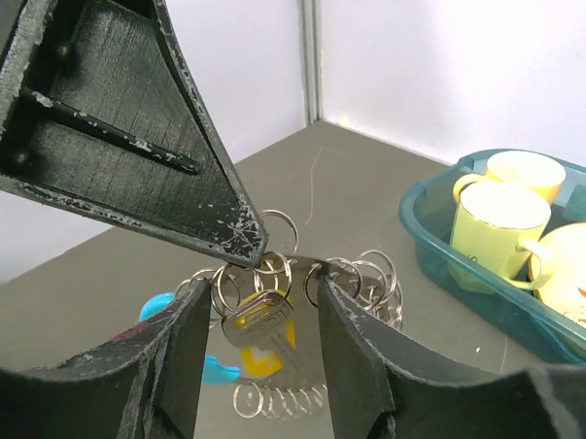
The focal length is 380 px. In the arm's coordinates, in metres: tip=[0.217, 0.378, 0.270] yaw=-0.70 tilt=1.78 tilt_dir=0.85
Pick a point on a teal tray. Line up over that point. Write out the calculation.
Teal tray: pixel (543, 330)
Where the gripper would land: (265, 287)
Offset right in the picture ≈ 0.236 m
Offset up in the picture ≈ 0.116 m (measured parallel to the ground, though from here the point appears below the landing spot)
Picture right, in the arm's axes = (cos(yaw), sin(yaw)) = (cos(-0.70), sin(-0.70)) = (0.765, -0.644)
Picture up, in the arm's axes = (-sin(yaw), cos(yaw)) = (0.644, 0.765)
Move = offset right * picture right + offset up * picture up = 0.236 * (0.765, -0.644) + 0.116 * (0.644, 0.765) = (0.255, -0.063) m
Target = tip + move = (0.217, 0.378) + (0.255, -0.063) = (0.472, 0.315) m
Length of the move = sqrt(0.255^2 + (-0.063)^2) = 0.263 m
Lined up already (within 0.02 m)? 0.263 >= 0.02, so no
